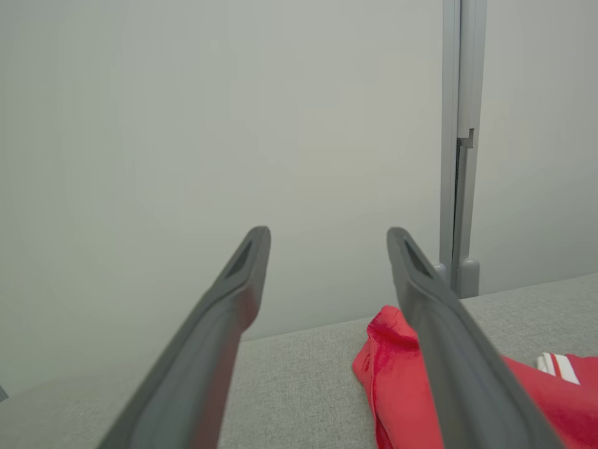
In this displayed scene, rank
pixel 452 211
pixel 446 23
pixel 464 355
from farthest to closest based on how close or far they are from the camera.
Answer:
pixel 452 211, pixel 446 23, pixel 464 355

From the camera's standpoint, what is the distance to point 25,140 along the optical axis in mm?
487

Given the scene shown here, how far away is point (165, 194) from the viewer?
524 mm

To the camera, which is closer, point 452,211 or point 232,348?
point 232,348

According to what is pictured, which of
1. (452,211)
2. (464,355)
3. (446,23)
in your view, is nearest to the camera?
(464,355)

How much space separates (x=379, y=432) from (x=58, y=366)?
71.2 centimetres

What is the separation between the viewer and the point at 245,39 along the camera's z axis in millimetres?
438

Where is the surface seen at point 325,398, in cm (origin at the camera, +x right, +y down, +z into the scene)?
(2.1, 13.8, 24.1)

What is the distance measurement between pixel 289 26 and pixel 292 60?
0.146 feet

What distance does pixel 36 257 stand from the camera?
0.562 m

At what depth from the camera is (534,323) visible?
264mm

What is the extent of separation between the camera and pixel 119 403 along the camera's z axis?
289mm

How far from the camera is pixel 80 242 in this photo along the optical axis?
1.812 feet

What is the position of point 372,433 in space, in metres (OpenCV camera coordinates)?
(0.050, 0.144, 0.206)

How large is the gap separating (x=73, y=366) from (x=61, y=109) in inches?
19.59

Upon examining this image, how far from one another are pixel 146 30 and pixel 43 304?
513mm

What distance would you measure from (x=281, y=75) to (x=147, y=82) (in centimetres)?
19.4

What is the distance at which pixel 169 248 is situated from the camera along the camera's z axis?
0.560m

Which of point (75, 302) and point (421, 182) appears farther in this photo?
point (75, 302)

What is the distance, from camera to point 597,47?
0.429 m

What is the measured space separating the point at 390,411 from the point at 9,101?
2.060 ft

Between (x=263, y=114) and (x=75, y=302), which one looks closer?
(x=263, y=114)

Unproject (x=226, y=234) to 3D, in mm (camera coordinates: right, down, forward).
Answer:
(-125, 18, 552)
